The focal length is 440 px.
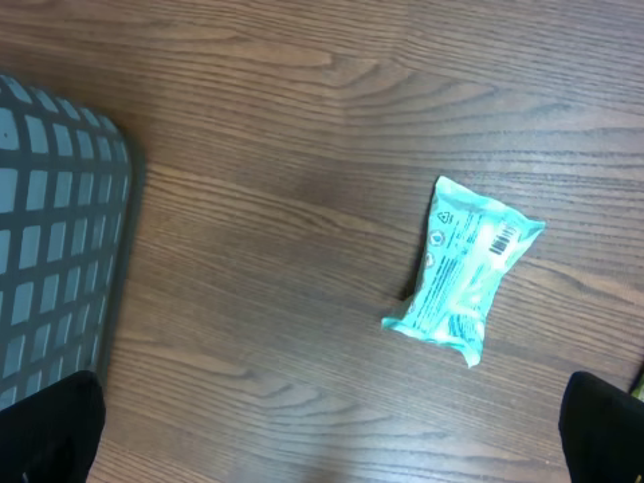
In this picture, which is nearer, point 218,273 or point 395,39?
point 395,39

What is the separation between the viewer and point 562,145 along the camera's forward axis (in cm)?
32.9

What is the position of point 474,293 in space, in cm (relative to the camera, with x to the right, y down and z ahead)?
(11.6, 3.9, 33.1)

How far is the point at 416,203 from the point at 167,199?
22.3 cm

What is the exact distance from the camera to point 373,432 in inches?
15.17

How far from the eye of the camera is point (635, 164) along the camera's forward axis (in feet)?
1.053

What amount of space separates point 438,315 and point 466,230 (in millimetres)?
68

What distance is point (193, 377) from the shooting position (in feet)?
1.361

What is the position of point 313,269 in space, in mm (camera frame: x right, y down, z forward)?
(-7, 24, 379)

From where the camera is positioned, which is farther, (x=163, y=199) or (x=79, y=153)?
(x=163, y=199)

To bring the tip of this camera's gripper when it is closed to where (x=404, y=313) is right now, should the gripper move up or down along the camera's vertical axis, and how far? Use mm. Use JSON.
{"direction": "down", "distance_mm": 24}

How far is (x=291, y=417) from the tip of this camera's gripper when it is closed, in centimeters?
33.1

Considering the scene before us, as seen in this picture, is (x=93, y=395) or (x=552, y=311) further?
(x=552, y=311)

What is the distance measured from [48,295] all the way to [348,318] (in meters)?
0.225

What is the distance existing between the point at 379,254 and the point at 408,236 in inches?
1.12

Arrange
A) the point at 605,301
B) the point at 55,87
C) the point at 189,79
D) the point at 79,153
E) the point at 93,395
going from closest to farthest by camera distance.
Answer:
the point at 93,395 → the point at 79,153 → the point at 605,301 → the point at 189,79 → the point at 55,87

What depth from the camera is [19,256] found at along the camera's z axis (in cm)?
25.4

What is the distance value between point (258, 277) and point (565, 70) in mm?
295

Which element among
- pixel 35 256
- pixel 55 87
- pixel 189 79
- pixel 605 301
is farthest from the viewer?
pixel 55 87

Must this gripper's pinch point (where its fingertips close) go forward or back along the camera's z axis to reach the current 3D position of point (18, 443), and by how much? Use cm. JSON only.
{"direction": "back", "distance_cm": 2.3}

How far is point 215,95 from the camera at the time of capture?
1.243 ft

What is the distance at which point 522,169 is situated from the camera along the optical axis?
0.337 meters

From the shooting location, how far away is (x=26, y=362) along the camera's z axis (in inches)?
11.20

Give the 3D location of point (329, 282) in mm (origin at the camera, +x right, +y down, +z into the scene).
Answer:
(7, 35, 377)

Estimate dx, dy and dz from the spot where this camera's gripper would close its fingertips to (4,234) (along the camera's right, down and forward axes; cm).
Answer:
(-17.4, -3.8, 14.4)

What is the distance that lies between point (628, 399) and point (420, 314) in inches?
10.29

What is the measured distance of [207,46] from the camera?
1.231 ft
